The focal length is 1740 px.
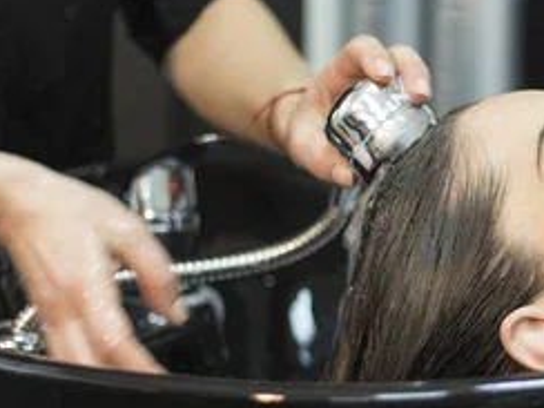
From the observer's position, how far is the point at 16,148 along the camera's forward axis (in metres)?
1.42

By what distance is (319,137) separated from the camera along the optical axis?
1.33 m

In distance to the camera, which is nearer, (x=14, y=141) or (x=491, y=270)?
(x=491, y=270)

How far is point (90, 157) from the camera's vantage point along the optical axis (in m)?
1.52

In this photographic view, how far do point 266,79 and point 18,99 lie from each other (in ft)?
0.65

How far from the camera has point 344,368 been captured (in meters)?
1.15

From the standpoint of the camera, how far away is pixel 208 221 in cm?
144

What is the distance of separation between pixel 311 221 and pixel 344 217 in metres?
0.06

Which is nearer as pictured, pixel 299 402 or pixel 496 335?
pixel 299 402

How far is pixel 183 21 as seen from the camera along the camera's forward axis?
5.03ft

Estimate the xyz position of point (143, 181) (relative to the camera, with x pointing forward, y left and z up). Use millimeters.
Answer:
(1403, 101, 17)

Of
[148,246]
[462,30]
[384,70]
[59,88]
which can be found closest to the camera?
[148,246]

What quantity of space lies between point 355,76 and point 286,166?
200mm

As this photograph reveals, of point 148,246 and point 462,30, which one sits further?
point 462,30

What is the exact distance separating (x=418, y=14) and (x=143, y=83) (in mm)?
358

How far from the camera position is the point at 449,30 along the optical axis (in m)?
1.92

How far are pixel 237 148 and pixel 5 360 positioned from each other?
0.65 m

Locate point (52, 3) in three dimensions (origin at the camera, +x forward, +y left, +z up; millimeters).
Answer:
(1377, 169, 155)

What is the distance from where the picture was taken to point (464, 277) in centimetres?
105

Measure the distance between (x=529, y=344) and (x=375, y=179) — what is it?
0.21 meters

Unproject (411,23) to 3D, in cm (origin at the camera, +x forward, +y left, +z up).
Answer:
(194, -16, 20)

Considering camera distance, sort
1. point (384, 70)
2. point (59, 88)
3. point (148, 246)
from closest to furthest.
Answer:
1. point (148, 246)
2. point (384, 70)
3. point (59, 88)

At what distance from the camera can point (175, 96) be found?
2108mm
